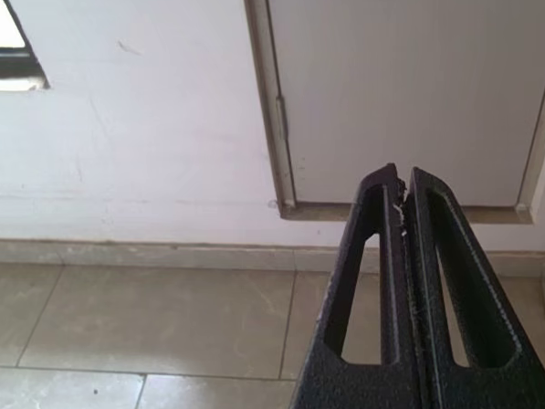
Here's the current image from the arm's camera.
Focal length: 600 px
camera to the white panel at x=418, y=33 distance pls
101.9 centimetres.
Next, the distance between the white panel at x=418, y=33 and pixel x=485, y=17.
11.5 centimetres.
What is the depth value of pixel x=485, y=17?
97.5 centimetres.
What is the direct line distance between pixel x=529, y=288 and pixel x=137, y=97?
96.8 centimetres.
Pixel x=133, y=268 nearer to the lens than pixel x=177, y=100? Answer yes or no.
No.
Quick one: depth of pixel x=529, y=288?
134.3 centimetres.
